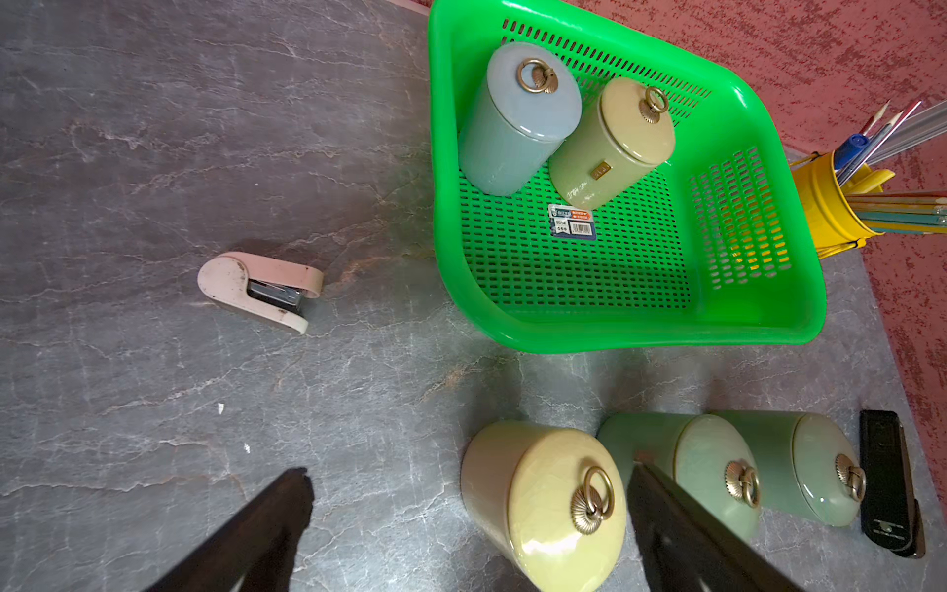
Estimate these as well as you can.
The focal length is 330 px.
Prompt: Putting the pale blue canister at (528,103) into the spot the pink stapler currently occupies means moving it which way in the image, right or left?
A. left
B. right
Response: A

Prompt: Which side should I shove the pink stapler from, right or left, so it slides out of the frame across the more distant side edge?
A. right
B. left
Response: B

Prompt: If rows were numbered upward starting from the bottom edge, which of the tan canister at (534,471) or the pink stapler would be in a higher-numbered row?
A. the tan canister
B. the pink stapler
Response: B

